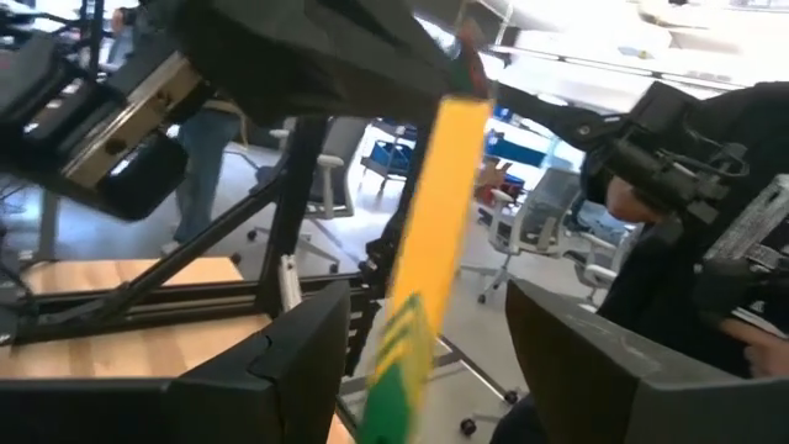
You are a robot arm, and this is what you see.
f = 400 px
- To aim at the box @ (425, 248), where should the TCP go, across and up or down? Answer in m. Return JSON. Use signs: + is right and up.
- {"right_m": -0.005, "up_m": 0.025}
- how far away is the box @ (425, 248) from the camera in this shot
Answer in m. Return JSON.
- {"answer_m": 0.076}
